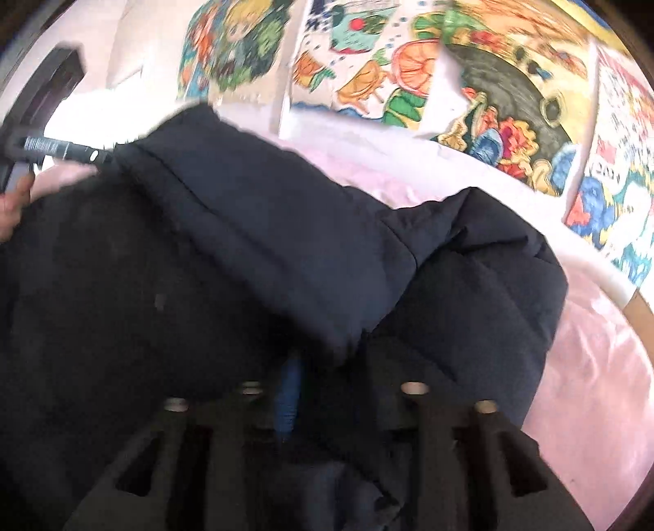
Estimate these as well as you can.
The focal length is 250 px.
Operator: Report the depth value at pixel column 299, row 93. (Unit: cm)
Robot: 38.9 cm
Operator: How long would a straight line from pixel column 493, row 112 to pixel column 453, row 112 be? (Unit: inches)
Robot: 2.6 in
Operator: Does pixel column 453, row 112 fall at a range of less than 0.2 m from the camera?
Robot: no
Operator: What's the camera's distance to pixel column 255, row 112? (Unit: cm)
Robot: 46.5 cm
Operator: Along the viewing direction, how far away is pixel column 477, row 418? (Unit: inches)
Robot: 2.2 in
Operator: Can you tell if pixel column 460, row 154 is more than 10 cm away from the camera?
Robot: yes
